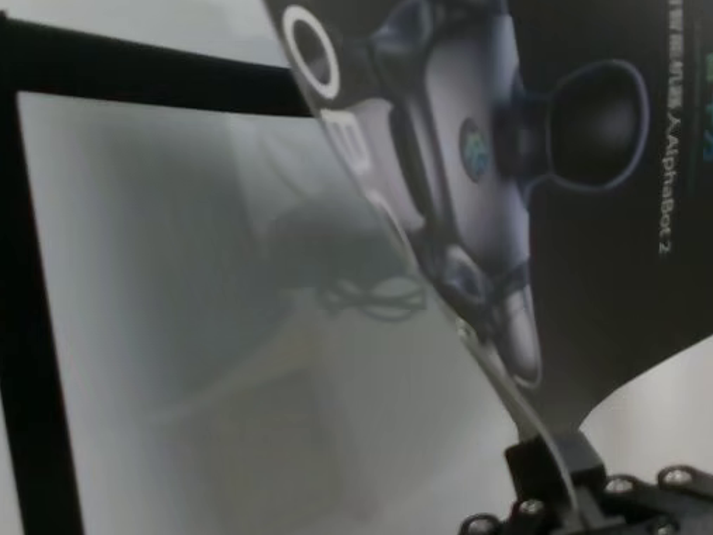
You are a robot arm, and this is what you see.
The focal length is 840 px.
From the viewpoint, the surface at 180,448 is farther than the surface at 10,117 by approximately 4 centimeters.
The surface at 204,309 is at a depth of 23 centimeters.
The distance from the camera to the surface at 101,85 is 20 centimeters.
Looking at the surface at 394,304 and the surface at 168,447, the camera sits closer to the surface at 168,447.
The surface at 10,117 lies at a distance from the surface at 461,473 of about 26 centimeters.
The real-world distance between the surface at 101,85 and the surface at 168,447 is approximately 9 centimeters.
